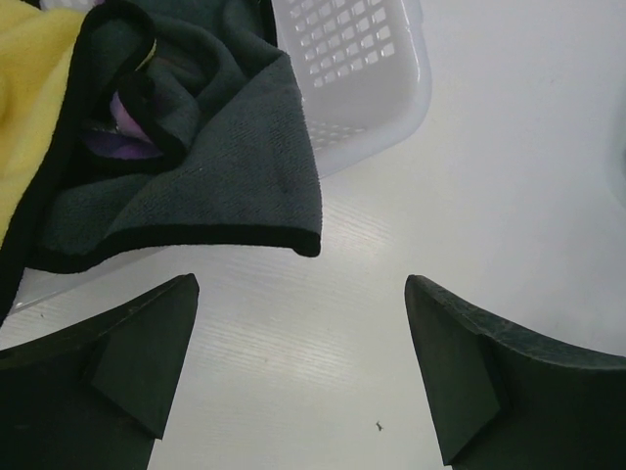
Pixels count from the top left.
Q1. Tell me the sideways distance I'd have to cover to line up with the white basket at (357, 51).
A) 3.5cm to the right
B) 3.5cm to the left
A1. A) 3.5cm to the right

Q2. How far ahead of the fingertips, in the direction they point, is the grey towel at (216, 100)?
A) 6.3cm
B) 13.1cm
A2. B) 13.1cm

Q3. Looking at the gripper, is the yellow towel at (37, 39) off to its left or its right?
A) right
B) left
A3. B) left

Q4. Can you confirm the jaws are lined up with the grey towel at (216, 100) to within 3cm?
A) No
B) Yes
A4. A) No

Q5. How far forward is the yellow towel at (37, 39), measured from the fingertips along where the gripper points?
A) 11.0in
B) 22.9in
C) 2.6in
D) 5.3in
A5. D) 5.3in

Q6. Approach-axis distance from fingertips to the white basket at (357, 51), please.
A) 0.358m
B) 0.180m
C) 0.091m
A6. B) 0.180m

